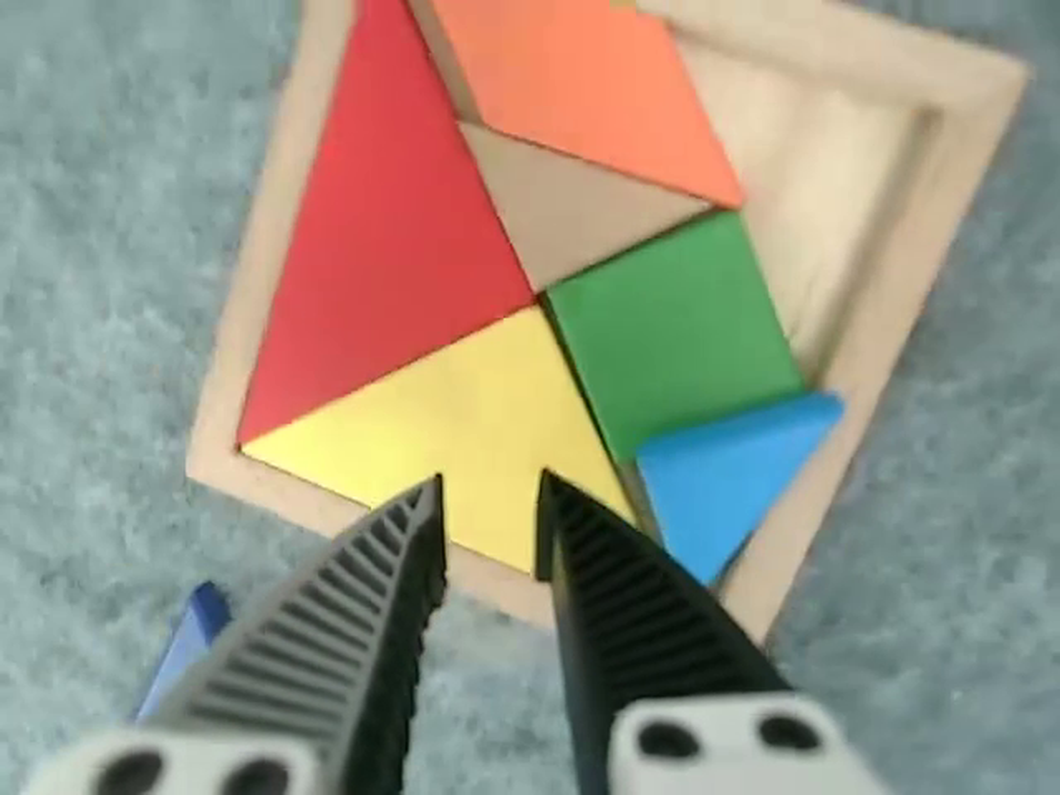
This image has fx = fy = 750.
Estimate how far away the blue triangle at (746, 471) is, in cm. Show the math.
Physical size: about 2.0 cm
Opposite edges: (689, 428), (778, 496)
Size in the image = sqrt((778 - 689)^2 + (496 - 428)^2) = 112 px
Depth = focal length * physical size / size in the image = 750 * 2.0 / 112 = 13.4 cm
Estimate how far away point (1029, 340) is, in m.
0.130
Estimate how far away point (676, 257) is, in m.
0.132
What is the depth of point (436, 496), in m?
0.117
